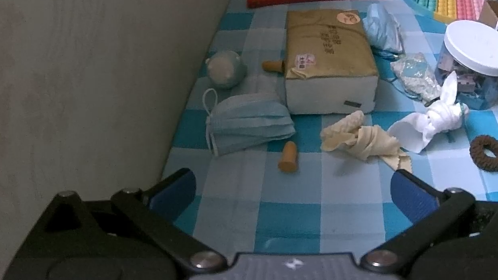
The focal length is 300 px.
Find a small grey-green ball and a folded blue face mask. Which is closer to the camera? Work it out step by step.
Small grey-green ball: at (224, 70), depth ≈ 33.5 cm
Folded blue face mask: at (249, 122), depth ≈ 28.6 cm
Comparison: 28.6 < 33.5
Closer: folded blue face mask
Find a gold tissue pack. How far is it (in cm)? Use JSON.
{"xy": [327, 60], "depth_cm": 29.8}
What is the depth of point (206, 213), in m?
0.250
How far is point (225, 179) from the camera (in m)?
0.276
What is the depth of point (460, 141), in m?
0.290
